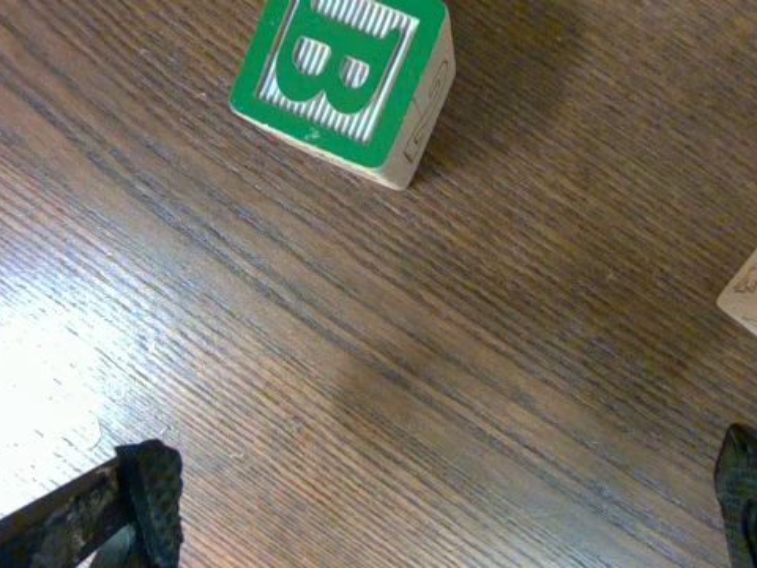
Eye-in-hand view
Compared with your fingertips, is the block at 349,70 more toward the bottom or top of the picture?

The block at 349,70 is nearer the top of the picture than the fingertips.

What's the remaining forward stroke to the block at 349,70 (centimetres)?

3 cm more.

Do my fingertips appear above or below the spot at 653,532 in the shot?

In the shot, the fingertips are above the spot at 653,532.

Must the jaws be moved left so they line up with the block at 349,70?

Yes

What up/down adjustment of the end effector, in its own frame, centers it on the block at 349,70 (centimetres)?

You'd move 7 cm up.

